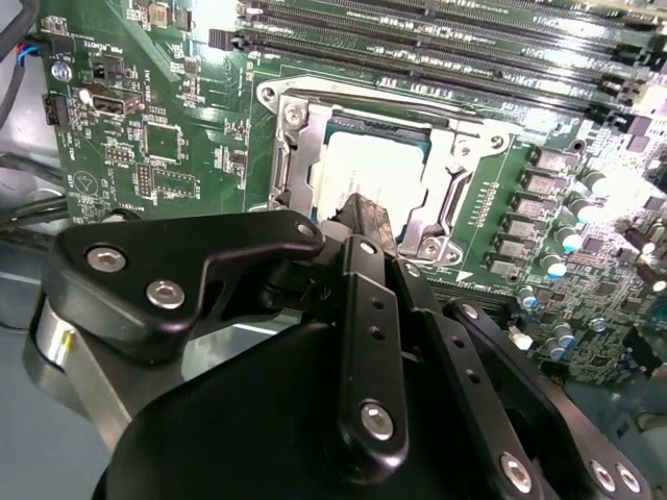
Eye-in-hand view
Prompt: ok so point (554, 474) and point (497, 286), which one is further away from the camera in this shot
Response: point (497, 286)

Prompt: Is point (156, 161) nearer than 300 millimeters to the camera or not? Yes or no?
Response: yes

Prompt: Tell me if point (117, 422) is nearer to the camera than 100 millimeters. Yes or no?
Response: yes

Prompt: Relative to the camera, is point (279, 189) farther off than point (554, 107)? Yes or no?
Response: yes

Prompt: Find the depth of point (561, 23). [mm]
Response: approx. 142 millimeters

